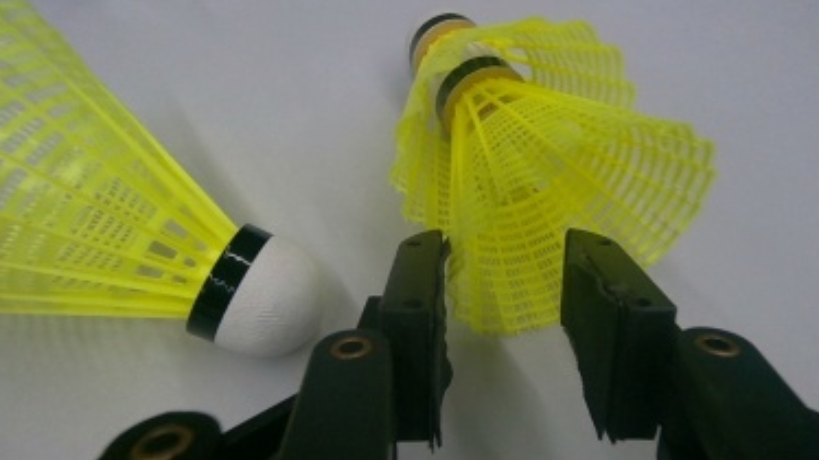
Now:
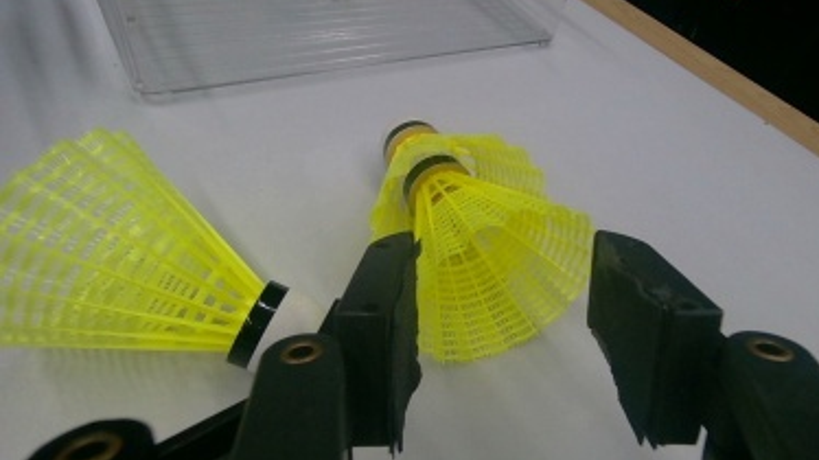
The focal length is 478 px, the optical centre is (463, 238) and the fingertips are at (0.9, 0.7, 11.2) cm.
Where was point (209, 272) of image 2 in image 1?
[153, 211]
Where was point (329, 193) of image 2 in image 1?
[339, 109]
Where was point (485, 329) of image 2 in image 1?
[533, 292]
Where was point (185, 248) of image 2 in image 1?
[114, 175]
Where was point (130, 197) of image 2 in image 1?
[20, 97]
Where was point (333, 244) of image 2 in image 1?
[343, 176]
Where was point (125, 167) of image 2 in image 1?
[14, 50]
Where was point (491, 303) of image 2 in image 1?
[542, 258]
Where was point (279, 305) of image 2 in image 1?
[255, 258]
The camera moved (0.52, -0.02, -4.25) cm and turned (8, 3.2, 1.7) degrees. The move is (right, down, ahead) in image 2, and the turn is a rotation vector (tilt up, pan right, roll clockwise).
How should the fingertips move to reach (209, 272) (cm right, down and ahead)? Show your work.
In image 1: (153, 211)
Lens distortion: small
Without the rotation = (153, 211) rotated by (-8, -3.2, -1.7) degrees = (113, 288)
Disparity in x = 113 - 209 = -96 px
Pixels from centre = 113 - 463 = -350 px
Depth = (focal length * move right - pixels from centre * move ahead) / disparity = (478 * 0.52 - (-350) * (-4.25)) / (-96) = (248.56 - 1487.5) / (-96) = -1238.94 / (-96) = 12.9 cm
Right of the camera = (x - centre x) * depth / focal length = (209 - 463) * 12.9 / 478 = -6.9 cm
Down from the camera = (y - centre y) * depth / focal length = (272 - 238) * 12.9 / 478 = 0.9 cm
From the fingertips = (right, down, depth) - fingertips = (-6.9, 0.9, 12.9) - (0.9, 0.7, 11.2) = (-7.8, 0.2, 1.7) cm
Would closing now pinch that exact spot? no
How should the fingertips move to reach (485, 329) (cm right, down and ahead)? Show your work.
In image 1: (533, 292)
Lens distortion: small
Without the rotation = (533, 292) rotated by (-8, -3.2, -1.7) degrees = (510, 359)
Disparity in y = 359 - 329 = 30 px
Pixels from centre = 359 - 238 = 121 px
Depth = (focal length * move down - pixels from centre * move ahead) / disparity = (478 * (-0.02) - 121 * (-4.25)) / 30 = (-9.56 - (-514.25)) / 30 = 504.69 / 30 = 16.8 cm
Right of the camera = (x - centre x) * depth / focal length = (485 - 463) * 16.8 / 478 = 0.8 cm
Down from the camera = (y - centre y) * depth / focal length = (329 - 238) * 16.8 / 478 = 3.2 cm
From the fingertips = (right, down, depth) - fingertips = (0.8, 3.2, 16.8) - (0.9, 0.7, 11.2) = (-0.1, 2.5, 5.6) cm
Would closing now pinch that exact spot? no
